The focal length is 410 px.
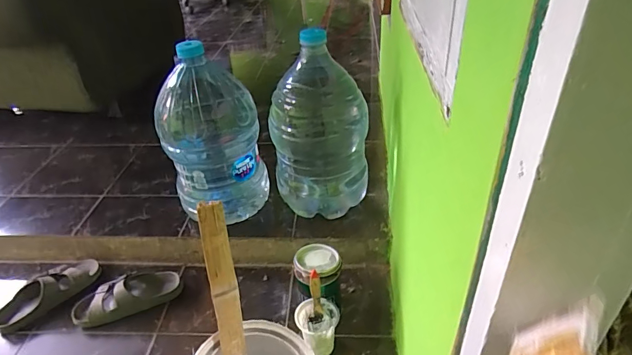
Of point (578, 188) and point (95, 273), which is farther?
point (95, 273)

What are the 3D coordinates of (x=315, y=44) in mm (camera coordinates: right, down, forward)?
(-2, -293, 899)

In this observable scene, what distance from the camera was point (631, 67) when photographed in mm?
206

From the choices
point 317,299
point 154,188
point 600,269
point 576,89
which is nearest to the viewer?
point 576,89

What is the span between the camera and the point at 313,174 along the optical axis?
1005 mm

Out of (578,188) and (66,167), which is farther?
(66,167)

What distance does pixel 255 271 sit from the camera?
1099mm

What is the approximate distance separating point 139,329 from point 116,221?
0.34 metres

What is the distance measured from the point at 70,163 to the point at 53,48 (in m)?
0.39

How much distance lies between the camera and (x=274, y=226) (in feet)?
3.67

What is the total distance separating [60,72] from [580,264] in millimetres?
1632

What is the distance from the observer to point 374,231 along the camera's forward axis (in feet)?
3.44

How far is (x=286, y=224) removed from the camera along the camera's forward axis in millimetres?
1113

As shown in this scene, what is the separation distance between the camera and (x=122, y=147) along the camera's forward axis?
5.021ft

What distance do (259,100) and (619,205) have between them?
5.588 ft

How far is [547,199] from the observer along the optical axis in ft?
0.84

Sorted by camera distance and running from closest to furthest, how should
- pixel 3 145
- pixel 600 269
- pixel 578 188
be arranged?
pixel 578 188
pixel 600 269
pixel 3 145

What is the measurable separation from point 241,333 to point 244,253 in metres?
0.76

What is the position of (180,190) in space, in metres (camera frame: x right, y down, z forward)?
(-0.365, 0.034, 1.103)

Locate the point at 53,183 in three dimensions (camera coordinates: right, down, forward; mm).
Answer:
(-874, 20, 1359)

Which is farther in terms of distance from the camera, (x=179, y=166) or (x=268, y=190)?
(x=268, y=190)

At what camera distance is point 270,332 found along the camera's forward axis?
1.208 ft

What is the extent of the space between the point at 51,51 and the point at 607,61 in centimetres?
157.7
